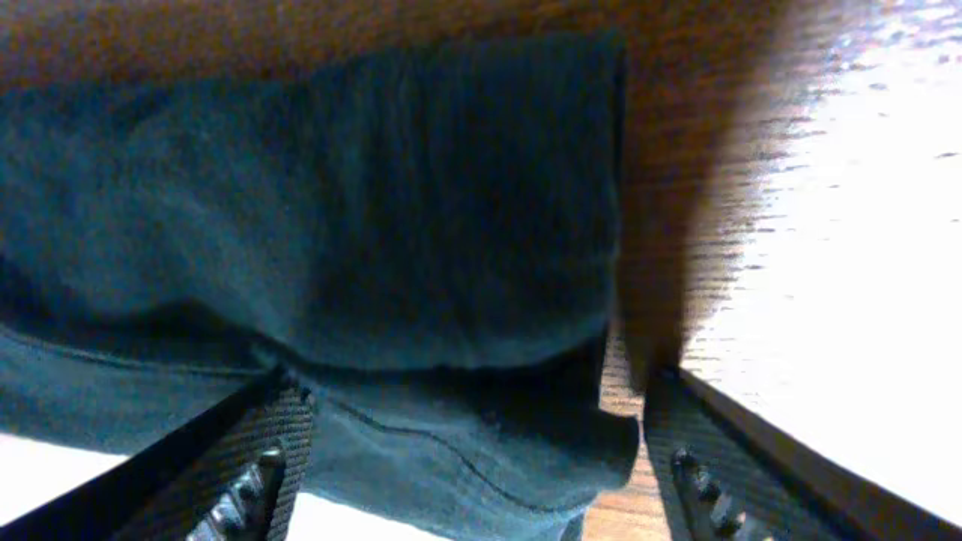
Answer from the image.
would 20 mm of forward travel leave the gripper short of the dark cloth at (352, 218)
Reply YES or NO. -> NO
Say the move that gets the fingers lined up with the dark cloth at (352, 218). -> 21 mm left, 44 mm up
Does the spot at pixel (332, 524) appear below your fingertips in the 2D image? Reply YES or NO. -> YES
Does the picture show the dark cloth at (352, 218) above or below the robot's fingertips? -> above
